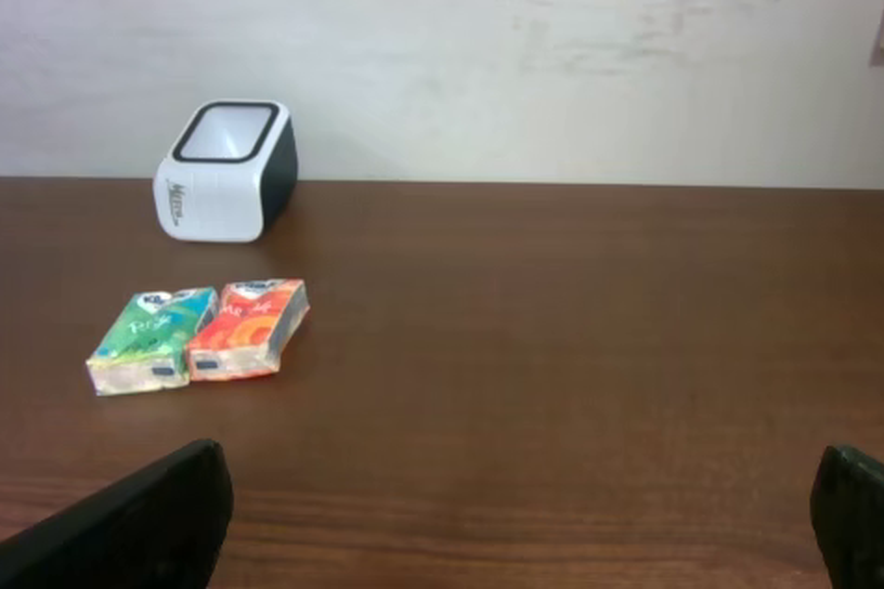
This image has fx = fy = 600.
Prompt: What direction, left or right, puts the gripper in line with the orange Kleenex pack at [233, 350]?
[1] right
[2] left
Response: 2

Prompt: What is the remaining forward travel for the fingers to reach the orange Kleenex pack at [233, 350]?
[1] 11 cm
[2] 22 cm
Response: 2

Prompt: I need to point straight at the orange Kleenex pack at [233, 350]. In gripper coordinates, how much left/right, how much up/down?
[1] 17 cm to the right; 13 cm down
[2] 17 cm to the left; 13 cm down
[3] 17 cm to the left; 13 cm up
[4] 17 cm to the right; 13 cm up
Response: 2

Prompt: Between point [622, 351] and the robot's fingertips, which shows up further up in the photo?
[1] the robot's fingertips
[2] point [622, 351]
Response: 2

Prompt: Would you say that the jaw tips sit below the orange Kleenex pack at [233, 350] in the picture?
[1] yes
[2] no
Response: 1

